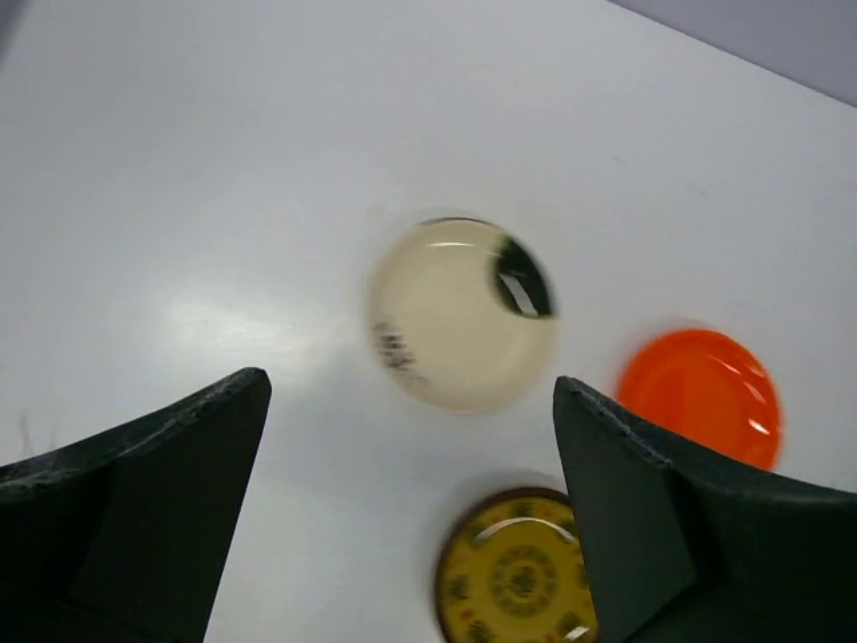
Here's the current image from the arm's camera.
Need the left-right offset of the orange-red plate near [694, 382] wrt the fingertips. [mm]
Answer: To be in line with the orange-red plate near [694, 382], the fingertips should slide 235 millimeters right.
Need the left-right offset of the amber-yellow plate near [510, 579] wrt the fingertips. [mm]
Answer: To be in line with the amber-yellow plate near [510, 579], the fingertips should slide 70 millimeters right.
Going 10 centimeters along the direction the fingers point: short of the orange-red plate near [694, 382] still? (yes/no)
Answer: Yes.
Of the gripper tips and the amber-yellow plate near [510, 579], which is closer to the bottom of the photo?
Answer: The amber-yellow plate near [510, 579] is nearer the bottom of the photo than the gripper tips.
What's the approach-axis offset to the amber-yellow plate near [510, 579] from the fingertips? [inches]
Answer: The forward distance from the fingertips along the tool axis to the amber-yellow plate near [510, 579] is 1.0 inches.
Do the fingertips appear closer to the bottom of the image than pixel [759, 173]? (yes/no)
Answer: Yes.
